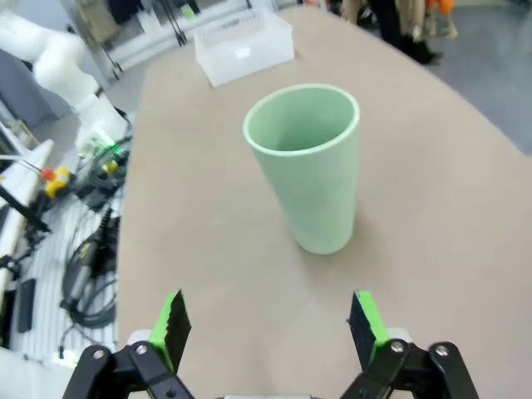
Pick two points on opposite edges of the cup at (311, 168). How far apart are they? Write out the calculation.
True size ≈ 7.5 cm
Edge pixels: (260, 166), (356, 170)
Size in the image = √((356 − 260)² + (170 − 166)²) = 96 px
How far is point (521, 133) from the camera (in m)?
1.31
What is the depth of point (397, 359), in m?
0.08
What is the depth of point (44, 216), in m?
0.78
